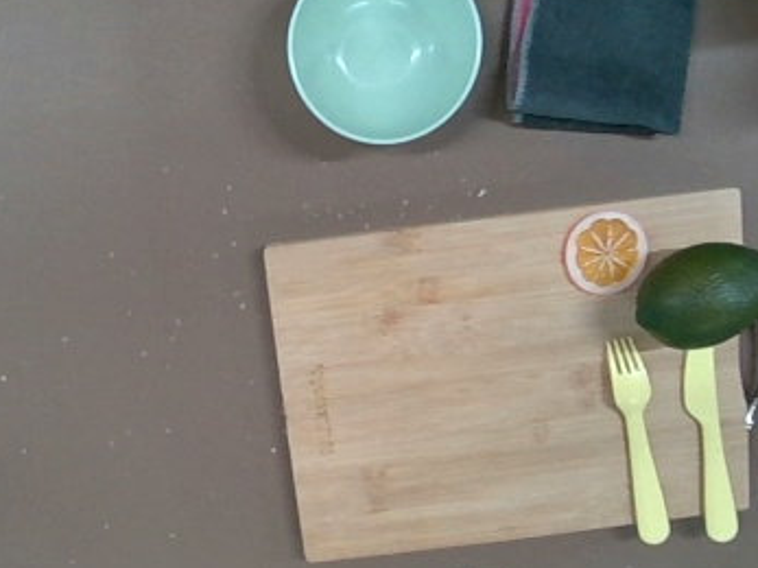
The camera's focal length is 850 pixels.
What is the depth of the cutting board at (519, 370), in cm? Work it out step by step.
Real span ≈ 23.6 cm
Edges: (500, 216), (540, 535)
Span in pixels = √((540 − 500)² + (535 − 216)²) = 321 px
Depth = focal length × real span ÷ span in pixels = 850 × 23.6 ÷ 321 = 62.5 cm
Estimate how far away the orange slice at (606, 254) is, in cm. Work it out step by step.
Real span ≈ 5.7 cm
Edges: (606, 210), (606, 293)
Span in pixels = 293 − 210 = 83 px
Depth = focal length × real span ÷ span in pixels = 850 × 5.7 ÷ 83 = 58.4 cm
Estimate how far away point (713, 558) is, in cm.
63.0
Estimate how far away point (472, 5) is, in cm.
51.1
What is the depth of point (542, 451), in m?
0.604
